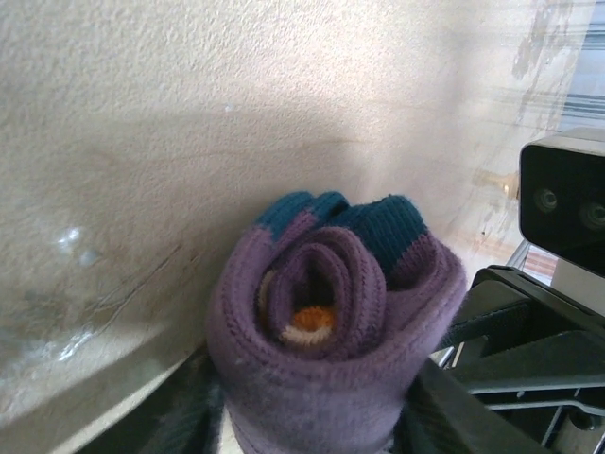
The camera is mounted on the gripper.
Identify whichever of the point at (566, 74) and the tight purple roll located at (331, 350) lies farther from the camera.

point at (566, 74)

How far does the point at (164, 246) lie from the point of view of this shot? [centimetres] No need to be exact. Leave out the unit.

8

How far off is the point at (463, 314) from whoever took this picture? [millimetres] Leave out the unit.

134

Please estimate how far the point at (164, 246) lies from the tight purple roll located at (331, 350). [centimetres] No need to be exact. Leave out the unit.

4

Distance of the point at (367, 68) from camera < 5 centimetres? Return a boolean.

false

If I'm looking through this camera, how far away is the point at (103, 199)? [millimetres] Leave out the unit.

70

